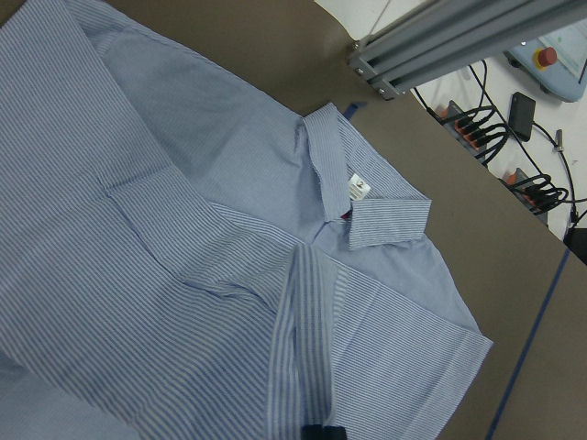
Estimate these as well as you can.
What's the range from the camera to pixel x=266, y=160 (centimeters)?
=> Looks like 41 cm.
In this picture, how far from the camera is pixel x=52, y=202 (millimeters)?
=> The camera is 322 mm from pixel x=52, y=202.
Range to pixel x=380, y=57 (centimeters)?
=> Around 41 cm.
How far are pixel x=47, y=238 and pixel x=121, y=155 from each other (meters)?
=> My estimate is 0.09 m.
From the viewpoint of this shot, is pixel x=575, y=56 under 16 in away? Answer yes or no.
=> No
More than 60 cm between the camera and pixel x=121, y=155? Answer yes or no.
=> No
